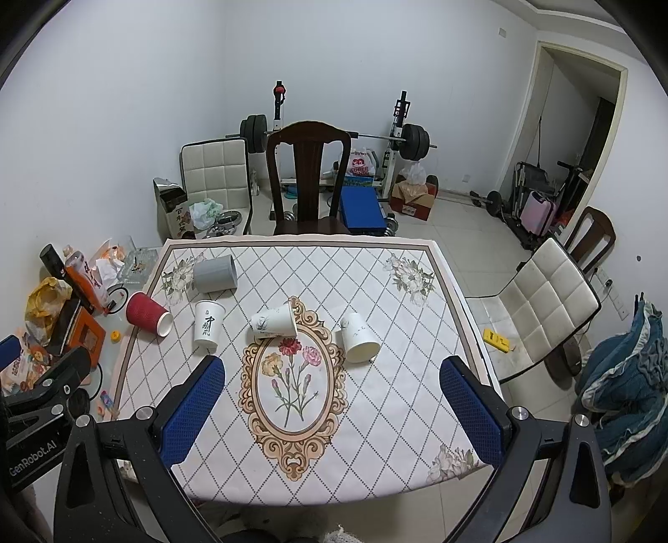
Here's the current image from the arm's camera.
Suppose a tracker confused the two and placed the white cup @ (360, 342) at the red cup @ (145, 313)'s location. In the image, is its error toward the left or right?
Left

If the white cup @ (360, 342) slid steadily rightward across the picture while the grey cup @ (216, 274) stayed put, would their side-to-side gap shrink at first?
No

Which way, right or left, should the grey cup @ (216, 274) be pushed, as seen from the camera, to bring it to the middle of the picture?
Right

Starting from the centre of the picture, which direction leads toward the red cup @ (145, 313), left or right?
Left

